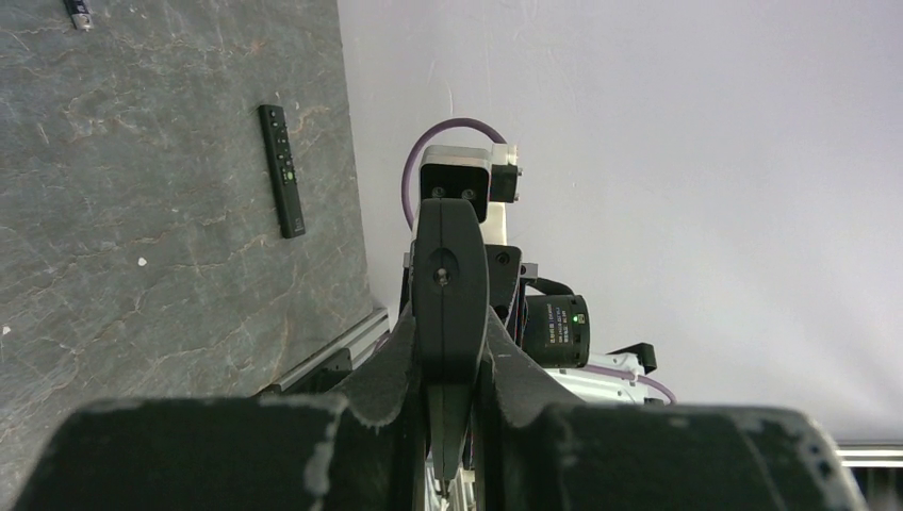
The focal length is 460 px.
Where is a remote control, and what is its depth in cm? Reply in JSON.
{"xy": [274, 127], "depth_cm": 51.5}
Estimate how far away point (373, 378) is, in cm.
8.8
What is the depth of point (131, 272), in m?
0.330
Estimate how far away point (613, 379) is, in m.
0.457
